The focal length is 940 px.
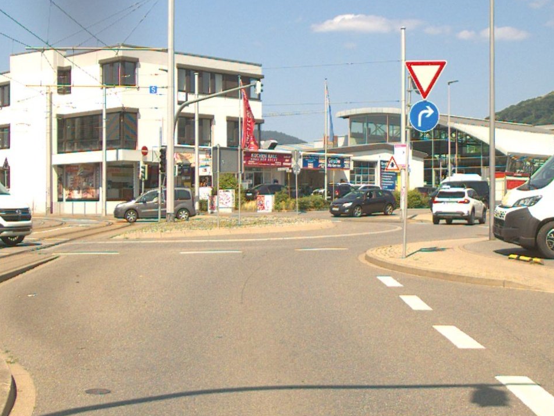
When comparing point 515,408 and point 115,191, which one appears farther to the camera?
point 115,191

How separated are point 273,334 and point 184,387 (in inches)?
109

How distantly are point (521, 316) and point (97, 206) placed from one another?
59174 millimetres

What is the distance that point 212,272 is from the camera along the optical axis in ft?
57.5

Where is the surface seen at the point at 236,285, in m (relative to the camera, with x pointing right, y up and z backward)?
(-0.65, -1.20, -15.27)

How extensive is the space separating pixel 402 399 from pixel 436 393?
0.38 m

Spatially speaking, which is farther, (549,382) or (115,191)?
(115,191)

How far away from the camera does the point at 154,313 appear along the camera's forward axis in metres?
11.9

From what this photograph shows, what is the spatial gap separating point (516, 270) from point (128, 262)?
7.78 m

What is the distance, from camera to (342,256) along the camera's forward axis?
68.6 ft

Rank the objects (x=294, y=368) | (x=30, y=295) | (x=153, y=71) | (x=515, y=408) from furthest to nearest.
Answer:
(x=153, y=71) > (x=30, y=295) > (x=294, y=368) > (x=515, y=408)

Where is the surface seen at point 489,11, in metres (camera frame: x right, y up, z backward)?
(5.51, 4.88, -24.45)

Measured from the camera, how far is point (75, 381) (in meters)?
7.50

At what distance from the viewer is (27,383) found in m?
7.39

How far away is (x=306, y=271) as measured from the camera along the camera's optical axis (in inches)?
700

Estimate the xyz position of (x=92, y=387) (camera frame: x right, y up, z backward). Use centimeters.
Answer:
(-142, -132, -724)

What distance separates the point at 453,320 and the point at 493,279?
4.63 m

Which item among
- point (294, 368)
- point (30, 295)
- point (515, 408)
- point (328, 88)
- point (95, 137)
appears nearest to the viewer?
point (515, 408)

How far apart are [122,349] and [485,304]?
5709 mm

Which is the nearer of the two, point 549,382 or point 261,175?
point 549,382

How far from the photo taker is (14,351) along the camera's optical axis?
8892 mm

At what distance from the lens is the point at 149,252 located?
2264cm

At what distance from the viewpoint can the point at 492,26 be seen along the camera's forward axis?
80.5ft
